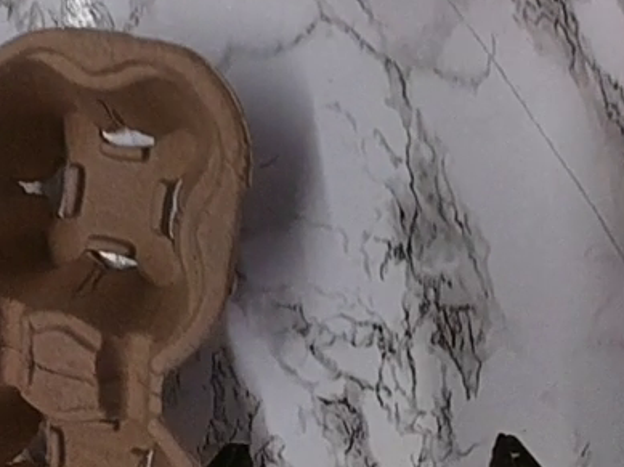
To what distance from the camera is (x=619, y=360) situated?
21.1 cm

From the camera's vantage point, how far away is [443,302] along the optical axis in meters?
0.207

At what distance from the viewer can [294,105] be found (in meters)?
0.199

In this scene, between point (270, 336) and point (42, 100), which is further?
point (270, 336)

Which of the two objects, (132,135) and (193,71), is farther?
(132,135)

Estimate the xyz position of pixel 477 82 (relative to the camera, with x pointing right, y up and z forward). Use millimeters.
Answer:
(63, 57, 199)

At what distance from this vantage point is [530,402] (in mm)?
212

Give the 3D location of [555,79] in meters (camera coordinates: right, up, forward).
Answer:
(0.097, 0.061, 0.199)

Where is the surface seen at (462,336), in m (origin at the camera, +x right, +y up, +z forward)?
(0.058, -0.041, 0.208)

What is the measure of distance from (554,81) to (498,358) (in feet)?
0.373

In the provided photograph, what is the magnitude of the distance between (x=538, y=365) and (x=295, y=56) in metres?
0.156

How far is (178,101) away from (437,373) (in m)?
0.138

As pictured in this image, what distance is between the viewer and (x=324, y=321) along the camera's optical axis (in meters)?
0.207

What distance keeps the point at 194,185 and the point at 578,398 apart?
0.178 metres

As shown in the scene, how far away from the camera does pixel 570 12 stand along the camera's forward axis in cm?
19.7

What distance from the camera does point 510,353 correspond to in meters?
0.209

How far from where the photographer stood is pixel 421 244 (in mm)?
205

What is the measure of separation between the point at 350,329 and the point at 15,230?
0.129 meters

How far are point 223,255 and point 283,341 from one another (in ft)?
0.198

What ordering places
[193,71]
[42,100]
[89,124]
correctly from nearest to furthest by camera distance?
[193,71] < [42,100] < [89,124]

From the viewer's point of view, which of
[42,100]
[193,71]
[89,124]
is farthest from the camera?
[89,124]

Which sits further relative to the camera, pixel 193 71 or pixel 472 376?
pixel 472 376

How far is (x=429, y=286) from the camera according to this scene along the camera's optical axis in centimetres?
20.6
